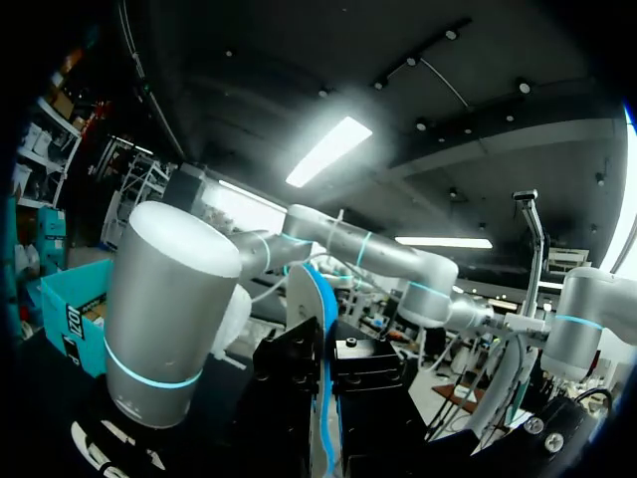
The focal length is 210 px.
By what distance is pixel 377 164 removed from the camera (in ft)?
9.55

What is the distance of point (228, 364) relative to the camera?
0.59m

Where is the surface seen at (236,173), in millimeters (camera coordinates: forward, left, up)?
(4786, 2238, 1805)

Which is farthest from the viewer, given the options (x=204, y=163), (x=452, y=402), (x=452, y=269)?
(x=204, y=163)

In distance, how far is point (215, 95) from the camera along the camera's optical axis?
2.31 m

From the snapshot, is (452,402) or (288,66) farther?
(288,66)

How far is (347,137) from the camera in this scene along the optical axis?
6.225ft

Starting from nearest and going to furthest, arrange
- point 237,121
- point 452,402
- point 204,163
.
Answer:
point 452,402 < point 237,121 < point 204,163

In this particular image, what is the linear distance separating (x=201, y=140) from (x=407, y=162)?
4185 mm

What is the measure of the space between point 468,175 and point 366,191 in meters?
1.89

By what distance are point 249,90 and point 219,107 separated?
828 millimetres

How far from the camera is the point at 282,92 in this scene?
211.5 cm

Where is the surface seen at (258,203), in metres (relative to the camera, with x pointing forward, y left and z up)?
(5.293, 1.753, 1.091)

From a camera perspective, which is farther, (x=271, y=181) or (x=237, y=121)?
(x=271, y=181)

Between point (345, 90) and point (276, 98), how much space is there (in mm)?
985

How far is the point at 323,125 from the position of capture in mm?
2537

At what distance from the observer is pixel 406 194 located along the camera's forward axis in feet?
10.83

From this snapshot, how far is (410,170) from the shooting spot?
2.43 metres

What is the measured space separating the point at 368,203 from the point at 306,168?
5.876 ft

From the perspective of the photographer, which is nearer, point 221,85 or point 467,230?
point 221,85

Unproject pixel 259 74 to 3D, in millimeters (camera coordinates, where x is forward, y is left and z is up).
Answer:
(1872, 812, 2119)

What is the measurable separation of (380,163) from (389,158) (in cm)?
19.7

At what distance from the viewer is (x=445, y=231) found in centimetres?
383.3
